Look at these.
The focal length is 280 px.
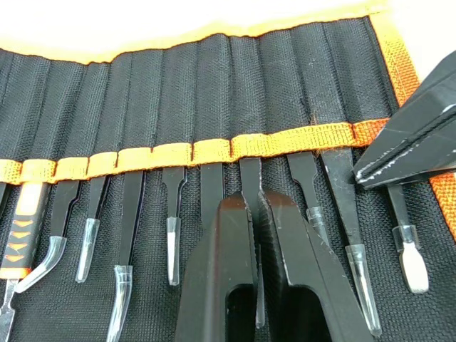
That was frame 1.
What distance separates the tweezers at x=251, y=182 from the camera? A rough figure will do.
Approx. 11 centimeters
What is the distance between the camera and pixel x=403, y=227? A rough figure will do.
Approx. 9 centimeters
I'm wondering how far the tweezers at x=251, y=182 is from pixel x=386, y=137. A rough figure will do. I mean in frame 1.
Approx. 5 centimeters
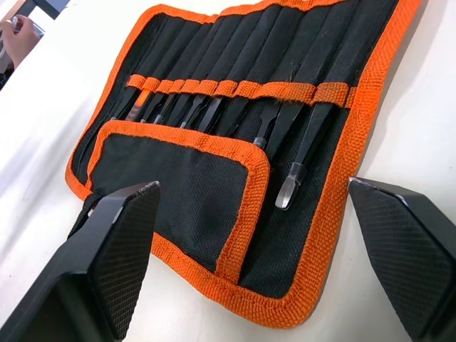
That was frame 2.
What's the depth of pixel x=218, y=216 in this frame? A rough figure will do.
Approx. 13 centimeters
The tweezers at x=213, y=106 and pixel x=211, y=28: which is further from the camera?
Pixel x=211, y=28
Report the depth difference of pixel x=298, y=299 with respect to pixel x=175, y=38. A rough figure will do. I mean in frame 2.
Approx. -13 centimeters
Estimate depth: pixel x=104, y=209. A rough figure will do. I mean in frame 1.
Approx. 11 centimeters
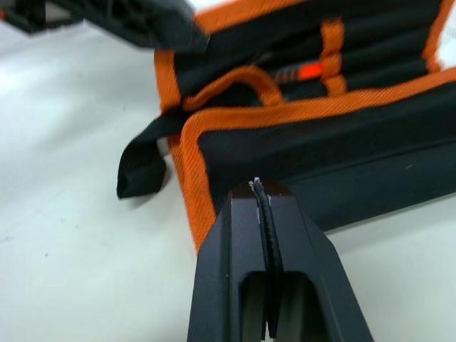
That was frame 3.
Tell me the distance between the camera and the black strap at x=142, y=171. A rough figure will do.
Approx. 13 centimeters
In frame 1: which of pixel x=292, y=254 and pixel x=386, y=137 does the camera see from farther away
Pixel x=386, y=137
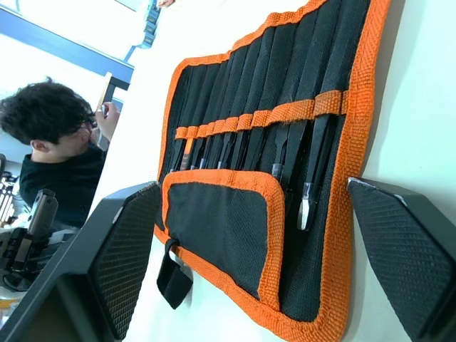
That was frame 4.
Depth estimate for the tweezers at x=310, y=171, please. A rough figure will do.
Approx. 12 centimeters
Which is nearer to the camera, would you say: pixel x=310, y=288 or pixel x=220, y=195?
Pixel x=310, y=288
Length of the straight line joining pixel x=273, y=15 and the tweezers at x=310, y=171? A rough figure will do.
Approx. 11 centimeters
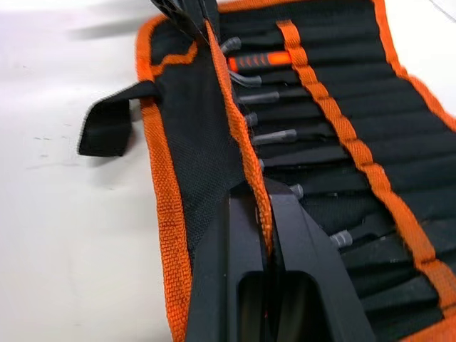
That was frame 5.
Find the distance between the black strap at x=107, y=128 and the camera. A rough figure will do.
Approx. 14 centimeters
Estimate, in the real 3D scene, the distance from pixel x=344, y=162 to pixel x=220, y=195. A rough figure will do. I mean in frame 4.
Approx. 8 centimeters
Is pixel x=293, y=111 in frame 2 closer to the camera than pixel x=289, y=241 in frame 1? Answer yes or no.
No
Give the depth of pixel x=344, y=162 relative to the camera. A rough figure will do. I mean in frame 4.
Approx. 11 centimeters
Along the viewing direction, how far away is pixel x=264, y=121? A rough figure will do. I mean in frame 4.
Approx. 16 centimeters
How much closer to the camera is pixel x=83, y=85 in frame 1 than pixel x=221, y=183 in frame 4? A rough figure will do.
3 centimeters
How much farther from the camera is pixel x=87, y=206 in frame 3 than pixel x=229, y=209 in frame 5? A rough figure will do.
7 centimeters
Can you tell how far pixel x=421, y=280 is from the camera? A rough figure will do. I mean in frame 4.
Approx. 7 centimeters
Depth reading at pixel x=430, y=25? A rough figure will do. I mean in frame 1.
Approx. 13 centimeters
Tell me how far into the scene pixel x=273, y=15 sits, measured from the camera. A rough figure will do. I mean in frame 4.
Approx. 17 centimeters
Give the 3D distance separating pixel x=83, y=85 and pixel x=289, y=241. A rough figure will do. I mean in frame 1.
Approx. 13 centimeters
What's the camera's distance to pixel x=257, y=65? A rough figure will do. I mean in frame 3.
Approx. 14 centimeters
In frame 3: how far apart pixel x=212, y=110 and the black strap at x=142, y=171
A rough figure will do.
Approx. 4 centimeters
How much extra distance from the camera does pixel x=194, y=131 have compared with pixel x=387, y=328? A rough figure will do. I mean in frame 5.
Approx. 5 centimeters
